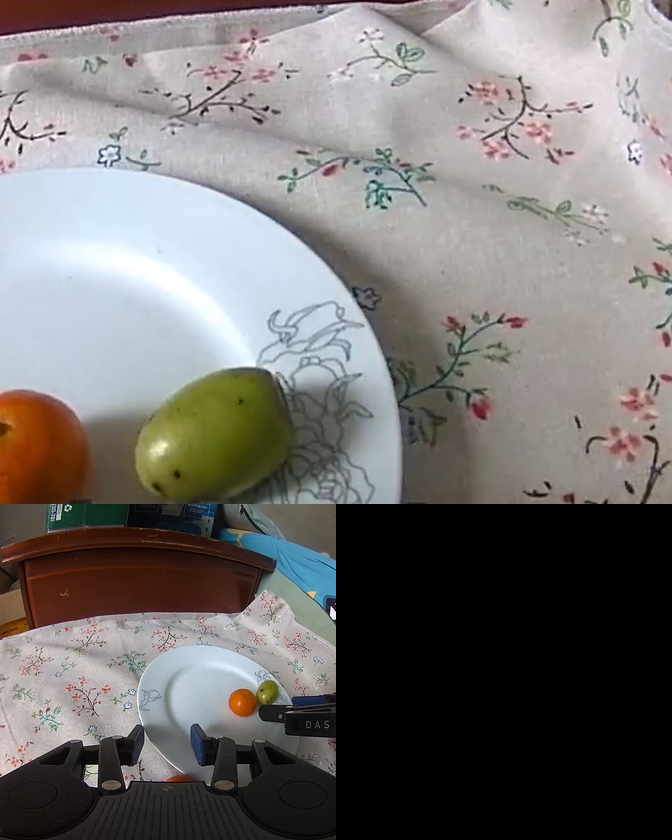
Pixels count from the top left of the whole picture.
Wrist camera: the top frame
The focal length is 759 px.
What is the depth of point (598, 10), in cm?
23.5
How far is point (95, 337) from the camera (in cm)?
20.9
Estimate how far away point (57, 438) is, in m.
0.165
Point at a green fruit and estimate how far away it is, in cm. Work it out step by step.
Position in the image: (215, 435)
Edges: (134, 464), (289, 412)
Size in the image = sqrt((289 - 134)^2 + (464 - 412)^2) = 163 px
True size: about 3.6 cm
Distance = focal length * true size / size in the image = 759 * 3.6 / 163 = 16.8 cm
